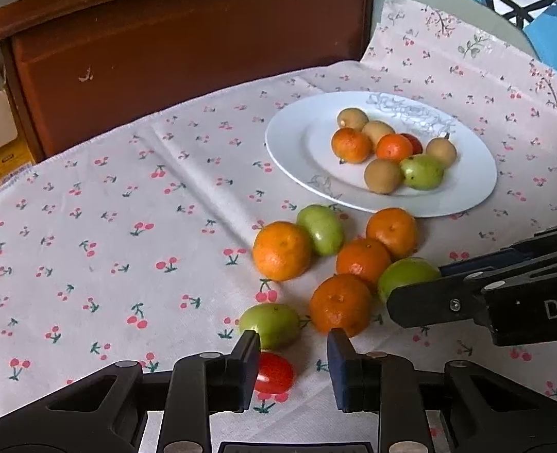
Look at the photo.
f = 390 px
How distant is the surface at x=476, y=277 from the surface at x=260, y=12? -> 0.378m.
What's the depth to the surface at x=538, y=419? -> 0.058m.
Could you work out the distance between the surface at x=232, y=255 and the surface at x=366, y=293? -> 0.093m.
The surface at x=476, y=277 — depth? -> 0.128m.
